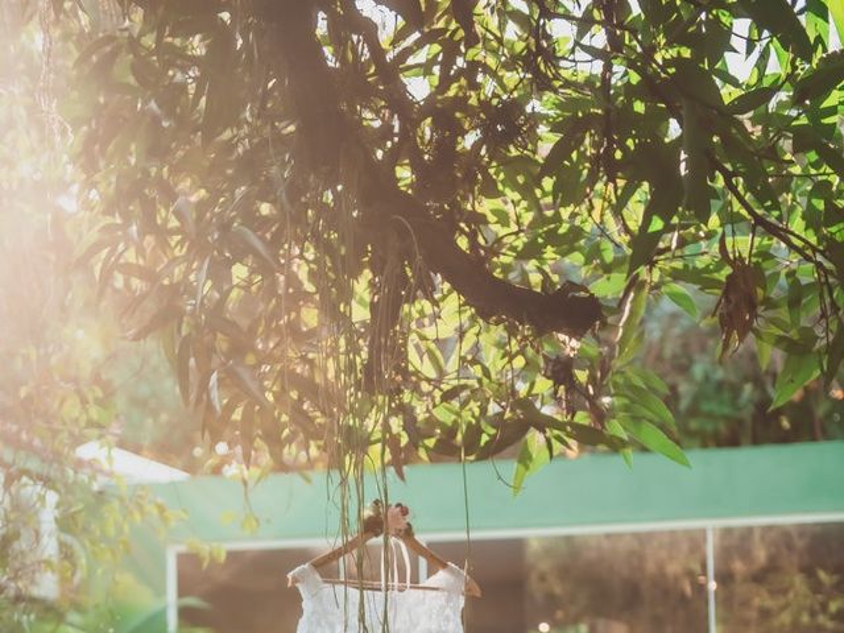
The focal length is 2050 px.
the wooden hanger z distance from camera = 16.1 ft.
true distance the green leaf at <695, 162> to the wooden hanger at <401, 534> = 4.8 ft.
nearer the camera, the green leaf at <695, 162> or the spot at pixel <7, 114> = The green leaf at <695, 162>.
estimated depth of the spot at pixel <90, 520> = 22.6 ft.
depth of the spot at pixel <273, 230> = 14.6 ft.
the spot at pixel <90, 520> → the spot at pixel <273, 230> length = 8.9 ft.
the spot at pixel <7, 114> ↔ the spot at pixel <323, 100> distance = 5.9 ft.
